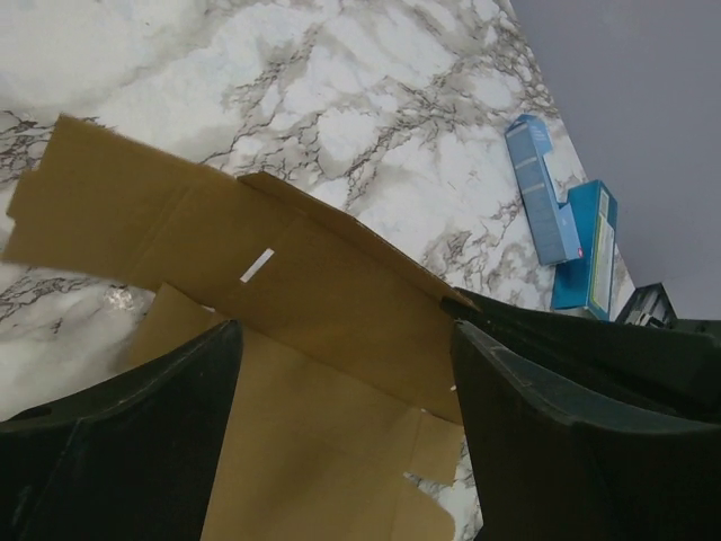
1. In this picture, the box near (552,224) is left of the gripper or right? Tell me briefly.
Right, that's it.
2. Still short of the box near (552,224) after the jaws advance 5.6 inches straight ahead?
Yes.
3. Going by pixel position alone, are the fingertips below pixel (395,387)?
No.
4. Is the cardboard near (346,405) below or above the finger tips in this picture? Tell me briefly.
In the picture, the cardboard near (346,405) is below the finger tips.
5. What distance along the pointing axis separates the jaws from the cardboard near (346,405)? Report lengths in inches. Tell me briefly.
1.7 inches or so.
